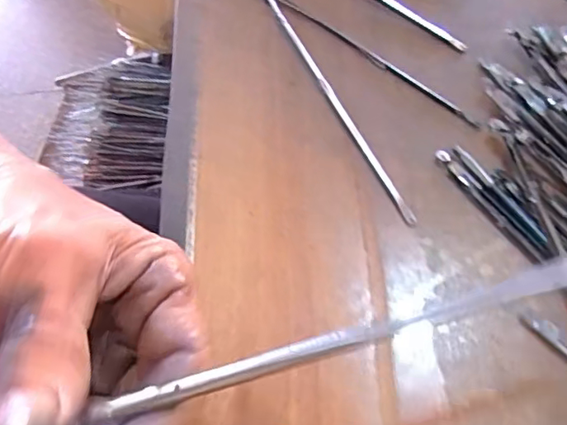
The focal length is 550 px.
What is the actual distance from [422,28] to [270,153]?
0.401ft

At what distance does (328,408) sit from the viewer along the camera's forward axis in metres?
0.233

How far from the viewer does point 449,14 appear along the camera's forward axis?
0.320 m

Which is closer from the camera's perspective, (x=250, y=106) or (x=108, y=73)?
(x=250, y=106)

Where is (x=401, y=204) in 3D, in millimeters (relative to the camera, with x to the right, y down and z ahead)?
(58, -5, 266)

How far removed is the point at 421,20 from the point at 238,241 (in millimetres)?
172

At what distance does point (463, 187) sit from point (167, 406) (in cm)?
17.8

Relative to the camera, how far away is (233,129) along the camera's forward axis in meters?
0.301

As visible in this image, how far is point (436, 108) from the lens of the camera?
0.957 feet

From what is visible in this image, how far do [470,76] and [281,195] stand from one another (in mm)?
127

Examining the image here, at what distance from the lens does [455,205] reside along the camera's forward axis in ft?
0.878

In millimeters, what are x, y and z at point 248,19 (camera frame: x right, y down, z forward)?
(-21, -122, 339)

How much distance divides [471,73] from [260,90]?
0.120 meters

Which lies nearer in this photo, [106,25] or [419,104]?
[419,104]

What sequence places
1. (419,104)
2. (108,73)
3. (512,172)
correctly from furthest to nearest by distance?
(108,73) → (419,104) → (512,172)

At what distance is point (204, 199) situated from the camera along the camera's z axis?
283 millimetres

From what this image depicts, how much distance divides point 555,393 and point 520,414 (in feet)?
0.058

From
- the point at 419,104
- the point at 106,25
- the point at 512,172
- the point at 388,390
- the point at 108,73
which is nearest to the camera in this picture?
the point at 388,390

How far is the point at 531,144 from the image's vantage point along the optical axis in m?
0.258

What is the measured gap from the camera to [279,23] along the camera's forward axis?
12.99 inches

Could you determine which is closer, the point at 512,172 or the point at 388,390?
the point at 388,390

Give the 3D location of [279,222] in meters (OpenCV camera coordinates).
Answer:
(-0.001, 0.004, 0.274)

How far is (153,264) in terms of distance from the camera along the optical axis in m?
0.189
